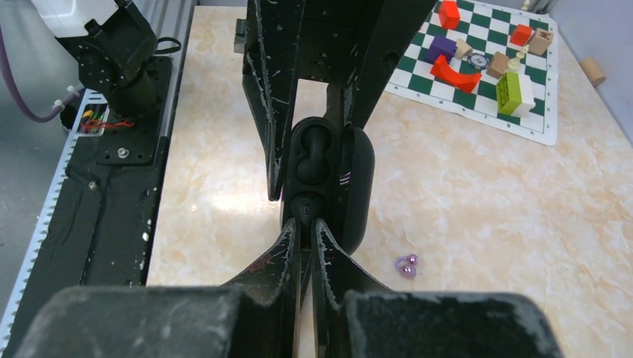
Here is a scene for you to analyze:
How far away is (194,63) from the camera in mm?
522

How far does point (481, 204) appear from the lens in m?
0.436

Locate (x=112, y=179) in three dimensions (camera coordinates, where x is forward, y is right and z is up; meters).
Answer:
(0.408, -0.261, 0.002)

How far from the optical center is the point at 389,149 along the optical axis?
46.7 centimetres

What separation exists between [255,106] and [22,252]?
1.198ft

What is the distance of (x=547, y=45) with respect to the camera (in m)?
0.572

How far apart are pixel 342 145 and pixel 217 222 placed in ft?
0.945

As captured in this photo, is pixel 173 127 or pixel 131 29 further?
pixel 173 127

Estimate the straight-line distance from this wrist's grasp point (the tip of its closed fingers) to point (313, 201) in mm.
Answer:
12

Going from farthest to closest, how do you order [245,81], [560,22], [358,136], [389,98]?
[560,22] → [389,98] → [245,81] → [358,136]

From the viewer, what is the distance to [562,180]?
1.523ft

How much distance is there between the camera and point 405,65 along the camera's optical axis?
0.550 metres

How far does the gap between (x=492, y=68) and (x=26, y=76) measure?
738mm

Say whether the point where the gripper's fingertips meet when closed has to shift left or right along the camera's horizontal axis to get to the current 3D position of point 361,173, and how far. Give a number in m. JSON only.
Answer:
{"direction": "right", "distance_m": 0.024}

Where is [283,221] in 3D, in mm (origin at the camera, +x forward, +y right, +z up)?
(154, -16, -19)

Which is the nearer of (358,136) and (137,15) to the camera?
(358,136)

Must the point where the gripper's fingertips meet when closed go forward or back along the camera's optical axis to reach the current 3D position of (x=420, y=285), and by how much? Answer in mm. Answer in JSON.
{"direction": "forward", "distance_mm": 230}

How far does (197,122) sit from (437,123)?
14.20 inches

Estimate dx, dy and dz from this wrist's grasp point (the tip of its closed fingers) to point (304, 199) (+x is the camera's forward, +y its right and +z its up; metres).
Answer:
(0.001, -0.002, 0.012)

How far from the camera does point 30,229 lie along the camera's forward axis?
0.370m

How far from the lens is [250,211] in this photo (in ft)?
1.335

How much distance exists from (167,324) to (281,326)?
0.020 m

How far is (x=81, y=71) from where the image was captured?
0.361 metres

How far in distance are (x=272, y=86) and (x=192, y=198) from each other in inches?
12.10

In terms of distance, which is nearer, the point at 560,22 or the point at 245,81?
the point at 245,81

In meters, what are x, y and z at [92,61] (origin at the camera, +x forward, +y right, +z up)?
(0.343, -0.242, 0.129)

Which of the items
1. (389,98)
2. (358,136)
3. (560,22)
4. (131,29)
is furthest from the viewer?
(560,22)
